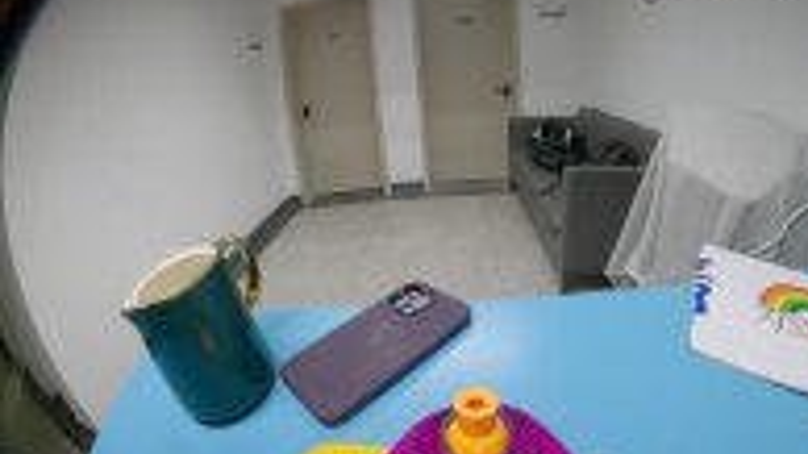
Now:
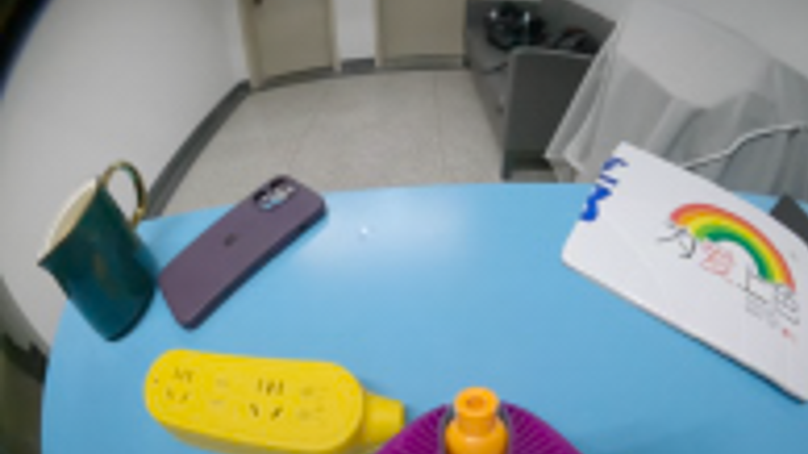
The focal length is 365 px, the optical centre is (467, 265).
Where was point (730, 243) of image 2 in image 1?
[806, 311]
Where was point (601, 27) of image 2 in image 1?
[640, 136]
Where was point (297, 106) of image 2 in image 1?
[351, 226]
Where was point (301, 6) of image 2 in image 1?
[351, 124]
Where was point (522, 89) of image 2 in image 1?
[577, 208]
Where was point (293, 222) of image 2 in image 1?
[443, 327]
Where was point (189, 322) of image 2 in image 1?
[331, 419]
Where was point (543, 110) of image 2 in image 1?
[597, 227]
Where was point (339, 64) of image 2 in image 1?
[390, 186]
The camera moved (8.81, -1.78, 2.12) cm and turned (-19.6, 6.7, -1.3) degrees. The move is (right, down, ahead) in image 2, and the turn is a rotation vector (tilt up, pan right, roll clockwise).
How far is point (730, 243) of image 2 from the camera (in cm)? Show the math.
Match in image 1: (806, 311)
Lens distortion: too large to triangulate
Depth by eye ≈ 29.0 cm
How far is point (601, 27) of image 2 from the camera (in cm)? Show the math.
Match in image 1: (640, 136)
Lens distortion: too large to triangulate
Depth by eye ≈ 170.5 cm
